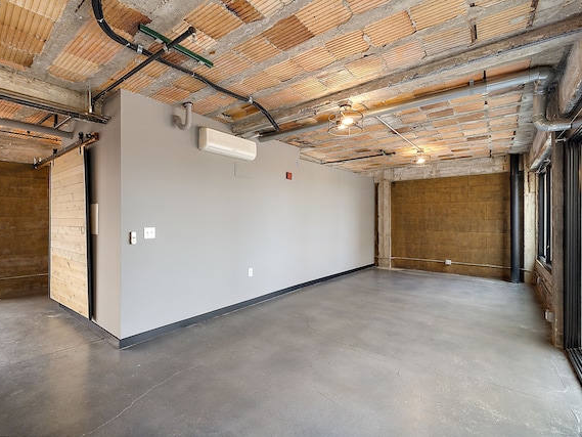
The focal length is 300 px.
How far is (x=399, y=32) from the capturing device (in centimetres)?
226

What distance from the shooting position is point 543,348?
3074 millimetres

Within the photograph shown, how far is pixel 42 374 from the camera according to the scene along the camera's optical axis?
8.32 feet

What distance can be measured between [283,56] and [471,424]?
3.10m

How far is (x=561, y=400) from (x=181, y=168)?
413 cm

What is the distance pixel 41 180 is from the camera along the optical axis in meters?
5.76

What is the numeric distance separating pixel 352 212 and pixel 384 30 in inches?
215

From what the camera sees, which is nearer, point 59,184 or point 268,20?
point 268,20

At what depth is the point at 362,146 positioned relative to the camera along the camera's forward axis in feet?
18.4

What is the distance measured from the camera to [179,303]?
361cm

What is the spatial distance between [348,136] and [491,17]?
2.82 meters

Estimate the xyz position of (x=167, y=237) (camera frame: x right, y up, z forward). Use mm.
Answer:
(-1464, -230, 3478)

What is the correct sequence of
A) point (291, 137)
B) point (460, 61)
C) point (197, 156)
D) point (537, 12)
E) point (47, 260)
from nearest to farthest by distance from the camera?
point (537, 12) < point (460, 61) < point (197, 156) < point (291, 137) < point (47, 260)

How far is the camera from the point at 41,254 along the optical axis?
5.70 m

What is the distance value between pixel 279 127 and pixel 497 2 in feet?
8.54

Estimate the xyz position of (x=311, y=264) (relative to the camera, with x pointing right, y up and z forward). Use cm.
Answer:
(41, -93, 598)

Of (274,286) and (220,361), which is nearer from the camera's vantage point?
(220,361)

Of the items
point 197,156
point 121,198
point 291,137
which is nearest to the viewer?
point 121,198

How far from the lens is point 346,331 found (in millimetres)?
3577

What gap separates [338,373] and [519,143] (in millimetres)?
5473

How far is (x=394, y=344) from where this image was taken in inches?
126

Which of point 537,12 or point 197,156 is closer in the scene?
point 537,12

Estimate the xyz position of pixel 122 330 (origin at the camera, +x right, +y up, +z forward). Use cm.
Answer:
(-177, -117, 308)
